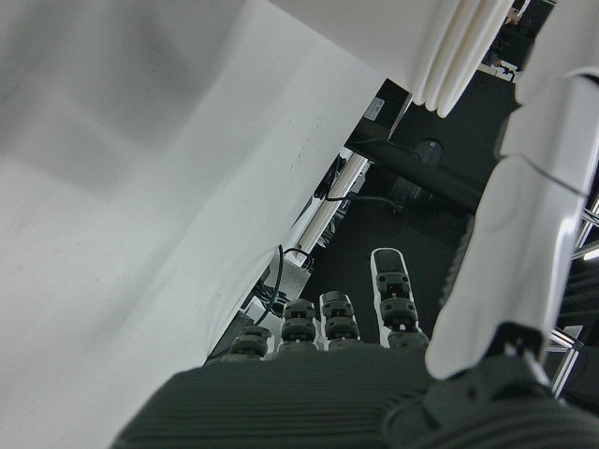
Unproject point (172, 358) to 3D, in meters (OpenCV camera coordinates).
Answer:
(-0.118, 0.121, 0.401)

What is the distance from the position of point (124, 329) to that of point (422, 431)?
0.841ft

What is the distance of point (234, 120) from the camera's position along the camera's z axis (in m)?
0.27

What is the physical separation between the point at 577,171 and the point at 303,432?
69 millimetres

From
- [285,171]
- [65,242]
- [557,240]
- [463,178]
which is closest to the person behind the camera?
[557,240]

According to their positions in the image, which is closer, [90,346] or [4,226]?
[4,226]

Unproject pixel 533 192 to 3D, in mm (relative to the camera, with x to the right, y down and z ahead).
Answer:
(43, -7, 80)

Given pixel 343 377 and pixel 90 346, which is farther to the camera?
pixel 90 346

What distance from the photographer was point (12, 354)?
20.1 centimetres

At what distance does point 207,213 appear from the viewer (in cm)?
30.9

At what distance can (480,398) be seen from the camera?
2.79 inches

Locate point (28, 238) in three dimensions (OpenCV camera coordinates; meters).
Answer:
(-0.109, 0.004, 0.174)

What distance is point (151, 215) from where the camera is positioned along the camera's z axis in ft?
0.81

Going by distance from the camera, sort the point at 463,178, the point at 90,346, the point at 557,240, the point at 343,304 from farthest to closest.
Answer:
the point at 463,178
the point at 90,346
the point at 343,304
the point at 557,240

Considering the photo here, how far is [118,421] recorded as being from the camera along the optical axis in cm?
36.4

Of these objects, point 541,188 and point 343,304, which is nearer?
point 541,188

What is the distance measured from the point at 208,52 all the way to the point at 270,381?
0.18 meters

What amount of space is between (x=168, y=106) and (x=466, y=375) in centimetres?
18.3

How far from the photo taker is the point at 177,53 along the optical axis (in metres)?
0.20

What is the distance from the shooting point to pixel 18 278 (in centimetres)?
18.0

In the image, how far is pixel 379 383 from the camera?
0.289 ft

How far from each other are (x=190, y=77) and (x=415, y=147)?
0.59 m

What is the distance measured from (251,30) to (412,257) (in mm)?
525
